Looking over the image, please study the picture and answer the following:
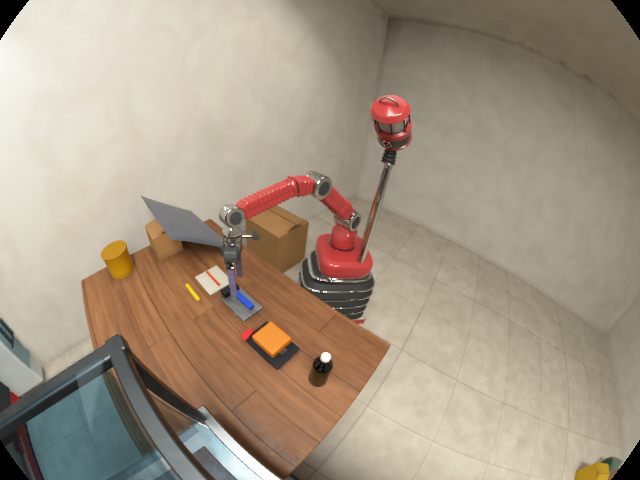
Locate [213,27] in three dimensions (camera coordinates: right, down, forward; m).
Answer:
(-0.784, -1.564, 1.014)

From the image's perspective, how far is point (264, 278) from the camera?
1194 millimetres

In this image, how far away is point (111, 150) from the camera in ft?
3.132

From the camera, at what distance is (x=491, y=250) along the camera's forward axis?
2.995m

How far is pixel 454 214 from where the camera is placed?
3.226 m

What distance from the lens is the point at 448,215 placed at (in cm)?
329.9

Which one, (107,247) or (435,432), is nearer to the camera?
(107,247)

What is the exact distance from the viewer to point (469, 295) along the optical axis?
2.342 m

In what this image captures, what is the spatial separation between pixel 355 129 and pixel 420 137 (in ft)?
3.421

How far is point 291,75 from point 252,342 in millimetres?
2283

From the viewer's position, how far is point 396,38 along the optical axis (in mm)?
2489

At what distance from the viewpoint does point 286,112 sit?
205.7cm

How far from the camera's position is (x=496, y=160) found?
2472 millimetres

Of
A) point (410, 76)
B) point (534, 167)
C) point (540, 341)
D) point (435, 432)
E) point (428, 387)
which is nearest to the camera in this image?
point (435, 432)

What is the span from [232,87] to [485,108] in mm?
3241

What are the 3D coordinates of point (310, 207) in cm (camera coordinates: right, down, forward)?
(-13.7, -46.8, 324.8)

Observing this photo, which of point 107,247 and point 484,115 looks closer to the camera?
point 107,247

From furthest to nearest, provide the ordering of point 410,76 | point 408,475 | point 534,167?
point 410,76 > point 534,167 > point 408,475

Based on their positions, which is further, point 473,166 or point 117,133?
point 473,166

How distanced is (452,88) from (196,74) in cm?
327.6

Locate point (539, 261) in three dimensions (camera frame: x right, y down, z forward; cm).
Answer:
(355.8, 34.8, 244.9)

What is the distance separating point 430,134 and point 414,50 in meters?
1.434

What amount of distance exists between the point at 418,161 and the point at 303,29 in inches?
101.46
